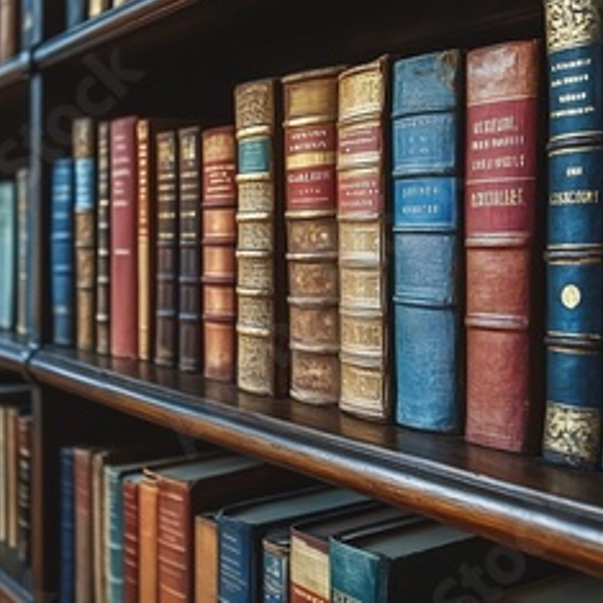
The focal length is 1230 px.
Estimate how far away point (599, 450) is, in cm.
60.4
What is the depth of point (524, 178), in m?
0.64
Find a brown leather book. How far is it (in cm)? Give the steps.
Location: (501, 242)
Edge pixels: (501, 47), (501, 447)
Apparent size = 447 − 47 = 400 px
Real size ≈ 21.0 cm
Distance = focal length × real size / apparent size = 1230 × 21.0 / 400 = 64.6 cm
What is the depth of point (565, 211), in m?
0.61
